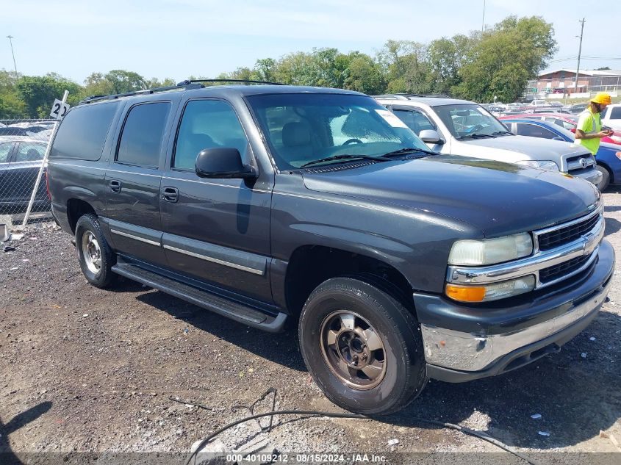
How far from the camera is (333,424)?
10.5ft

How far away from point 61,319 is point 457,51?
66762 mm

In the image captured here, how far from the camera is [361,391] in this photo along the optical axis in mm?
3215

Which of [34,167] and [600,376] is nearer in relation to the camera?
[600,376]

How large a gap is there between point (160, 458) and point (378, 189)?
6.50ft

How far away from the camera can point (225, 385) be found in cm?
374

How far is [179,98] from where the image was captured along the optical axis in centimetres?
435

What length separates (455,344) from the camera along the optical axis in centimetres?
269

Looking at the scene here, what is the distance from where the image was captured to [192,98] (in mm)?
4230

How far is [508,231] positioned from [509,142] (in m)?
5.88

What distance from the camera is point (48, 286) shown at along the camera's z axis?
6.11m

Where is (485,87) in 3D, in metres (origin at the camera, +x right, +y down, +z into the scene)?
(19.60, -16.22, 58.53)

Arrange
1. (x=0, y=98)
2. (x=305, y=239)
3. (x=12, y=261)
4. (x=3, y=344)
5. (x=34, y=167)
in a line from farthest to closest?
(x=0, y=98)
(x=34, y=167)
(x=12, y=261)
(x=3, y=344)
(x=305, y=239)

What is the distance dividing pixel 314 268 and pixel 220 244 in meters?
0.76

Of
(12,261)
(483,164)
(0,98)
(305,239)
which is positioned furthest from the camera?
(0,98)

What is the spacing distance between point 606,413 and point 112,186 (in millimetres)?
4316

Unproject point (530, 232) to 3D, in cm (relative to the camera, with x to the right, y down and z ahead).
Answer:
(118, 0, 279)

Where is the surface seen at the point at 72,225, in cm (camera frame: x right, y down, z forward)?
(-274, -8, 602)

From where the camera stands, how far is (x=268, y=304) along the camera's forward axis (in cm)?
372

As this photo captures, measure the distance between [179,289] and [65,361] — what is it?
41.5 inches

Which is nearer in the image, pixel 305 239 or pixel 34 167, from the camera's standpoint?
pixel 305 239

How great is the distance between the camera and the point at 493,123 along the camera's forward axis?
890 centimetres

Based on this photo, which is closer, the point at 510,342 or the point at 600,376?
the point at 510,342
